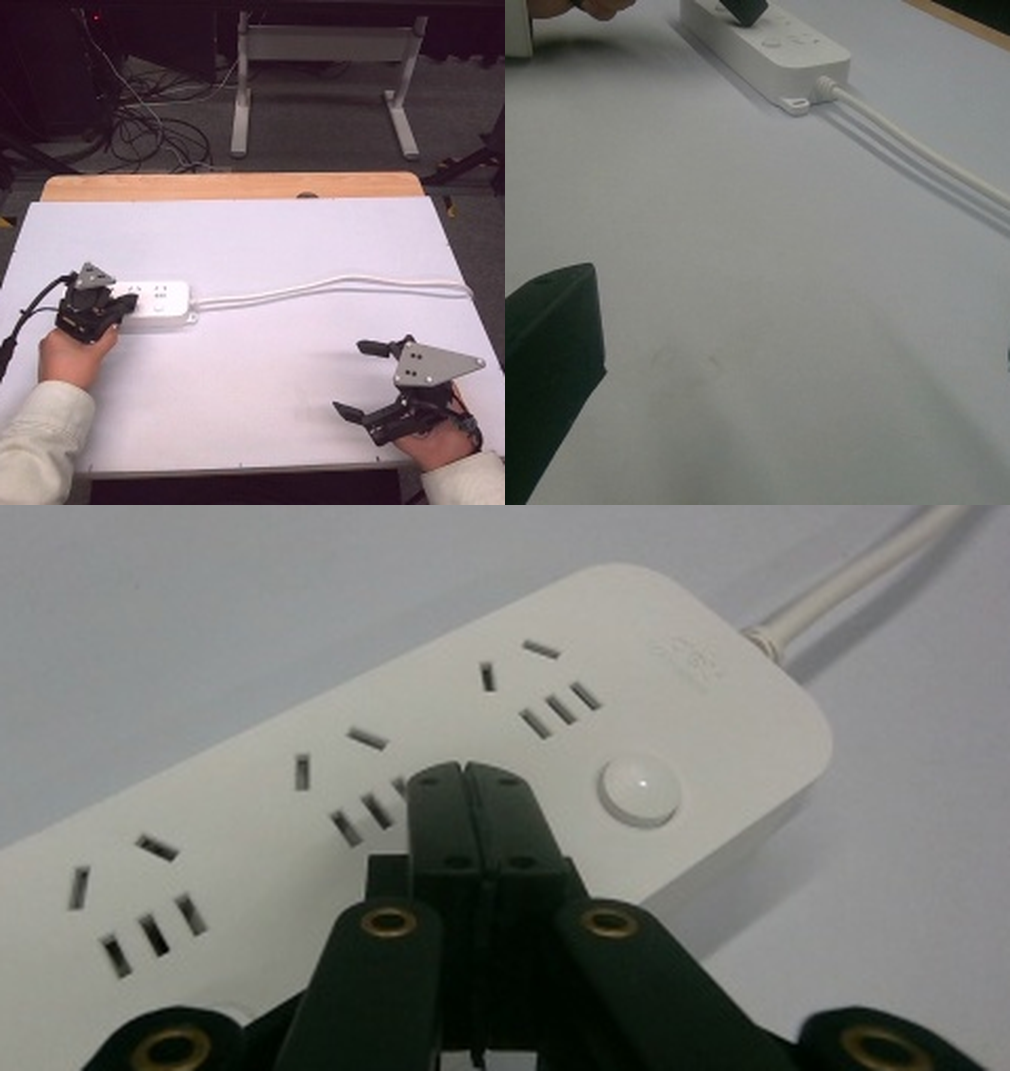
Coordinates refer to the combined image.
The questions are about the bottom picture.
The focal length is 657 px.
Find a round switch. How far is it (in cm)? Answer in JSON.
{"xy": [640, 790], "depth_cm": 11.9}
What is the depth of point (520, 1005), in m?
0.087
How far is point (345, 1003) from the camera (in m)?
0.065
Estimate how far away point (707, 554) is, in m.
0.202
